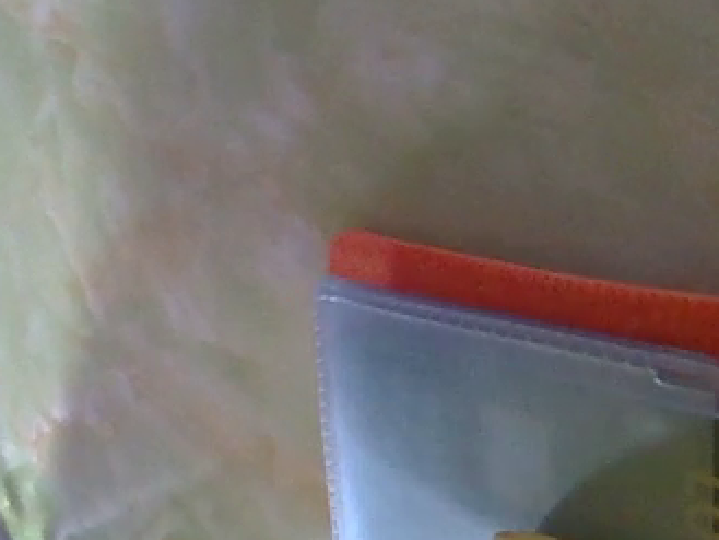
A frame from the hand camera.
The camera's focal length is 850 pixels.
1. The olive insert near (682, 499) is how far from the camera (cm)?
8.3 centimetres
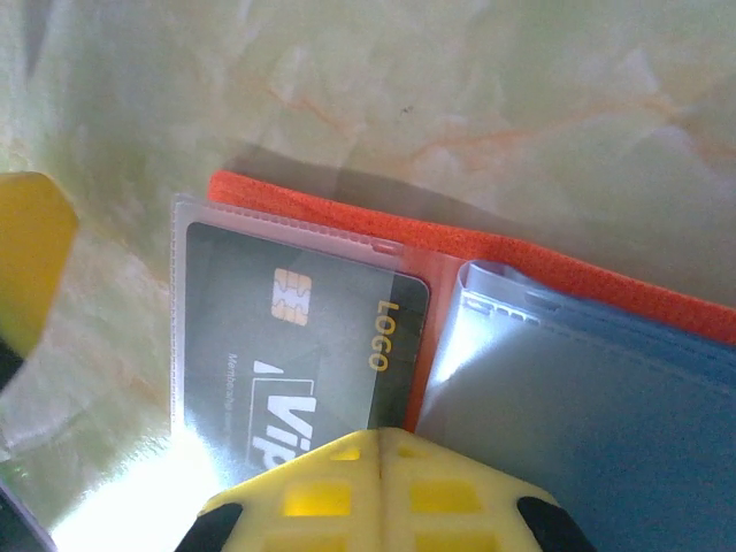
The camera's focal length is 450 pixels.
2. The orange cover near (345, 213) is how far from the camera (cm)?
9.3 centimetres
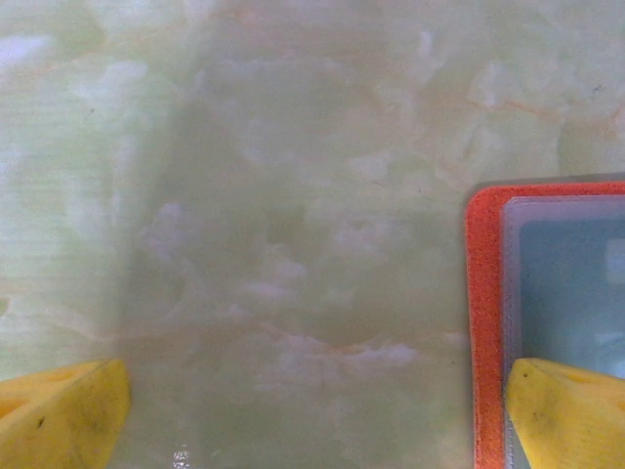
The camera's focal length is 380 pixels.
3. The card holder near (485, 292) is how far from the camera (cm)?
9.8 centimetres
